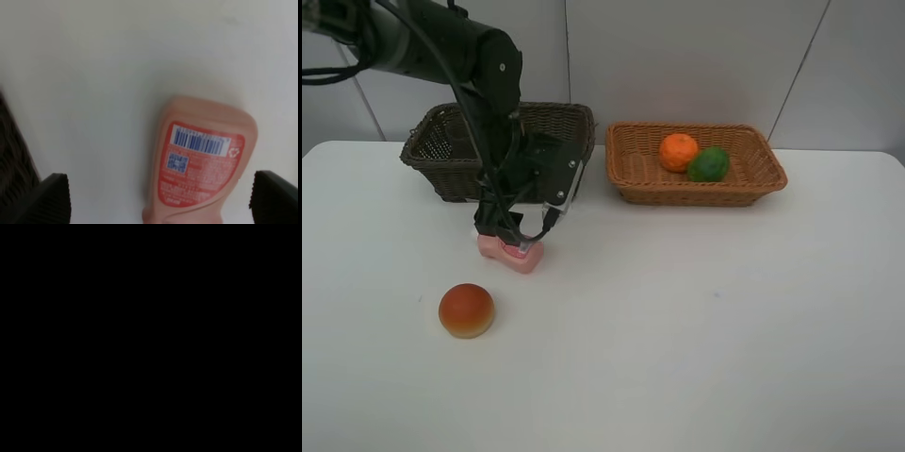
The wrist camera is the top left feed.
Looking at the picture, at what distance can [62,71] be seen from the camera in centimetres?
18.0

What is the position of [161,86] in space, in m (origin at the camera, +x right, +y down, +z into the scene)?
(0.006, -0.017, 0.176)

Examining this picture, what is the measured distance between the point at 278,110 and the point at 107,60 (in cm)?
10.8

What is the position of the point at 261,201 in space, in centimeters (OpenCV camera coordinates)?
(4.5, 3.6, 11.6)

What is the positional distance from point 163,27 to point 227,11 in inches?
1.40

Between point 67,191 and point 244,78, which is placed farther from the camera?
point 244,78

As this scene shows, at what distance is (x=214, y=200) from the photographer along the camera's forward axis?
16.3 centimetres

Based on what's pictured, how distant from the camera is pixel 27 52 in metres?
0.177

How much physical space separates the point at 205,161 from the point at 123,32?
88mm

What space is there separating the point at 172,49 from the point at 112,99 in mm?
50

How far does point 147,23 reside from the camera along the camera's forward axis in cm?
16.2

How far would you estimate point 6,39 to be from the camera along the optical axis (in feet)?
0.576

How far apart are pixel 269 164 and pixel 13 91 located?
0.176 meters

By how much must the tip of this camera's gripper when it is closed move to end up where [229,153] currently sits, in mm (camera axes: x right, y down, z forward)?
(41, -8, 36)

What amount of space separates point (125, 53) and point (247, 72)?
0.240 ft

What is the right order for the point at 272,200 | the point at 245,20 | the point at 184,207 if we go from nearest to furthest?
the point at 272,200 → the point at 245,20 → the point at 184,207

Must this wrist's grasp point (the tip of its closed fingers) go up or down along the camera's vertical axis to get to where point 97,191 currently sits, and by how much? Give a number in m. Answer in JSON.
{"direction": "down", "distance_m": 0.028}

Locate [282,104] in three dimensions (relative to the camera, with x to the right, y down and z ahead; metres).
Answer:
(0.079, -0.006, 0.171)

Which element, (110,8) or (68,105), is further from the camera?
(68,105)

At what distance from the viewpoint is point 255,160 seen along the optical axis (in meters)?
0.188

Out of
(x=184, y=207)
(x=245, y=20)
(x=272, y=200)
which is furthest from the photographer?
(x=184, y=207)

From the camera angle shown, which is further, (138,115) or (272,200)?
(138,115)

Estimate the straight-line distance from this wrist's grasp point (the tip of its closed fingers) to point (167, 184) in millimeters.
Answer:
55

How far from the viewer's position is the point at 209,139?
0.524 feet

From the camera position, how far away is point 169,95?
6.98 inches

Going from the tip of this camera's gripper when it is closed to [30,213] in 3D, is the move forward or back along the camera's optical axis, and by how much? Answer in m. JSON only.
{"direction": "back", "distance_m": 0.042}

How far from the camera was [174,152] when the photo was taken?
16.8 centimetres
